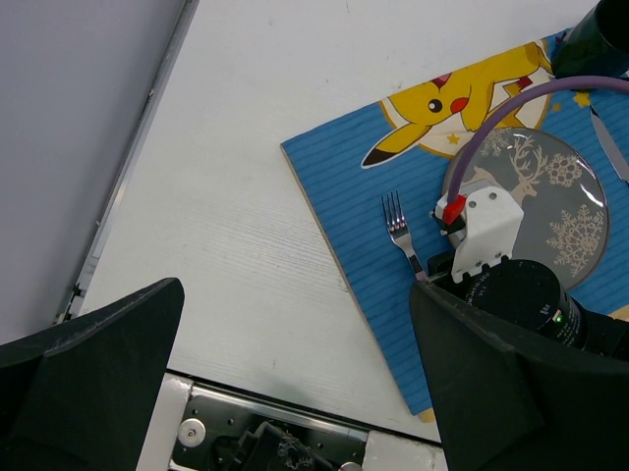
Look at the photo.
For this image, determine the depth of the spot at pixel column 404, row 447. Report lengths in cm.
42.5
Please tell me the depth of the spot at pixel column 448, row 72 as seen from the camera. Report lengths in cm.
50.9
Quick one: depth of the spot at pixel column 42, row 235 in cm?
40.0
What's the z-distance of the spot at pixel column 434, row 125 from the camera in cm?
49.3
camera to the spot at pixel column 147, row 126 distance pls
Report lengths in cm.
48.2
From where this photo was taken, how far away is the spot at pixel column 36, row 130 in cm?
35.4
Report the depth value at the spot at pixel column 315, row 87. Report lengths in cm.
49.5
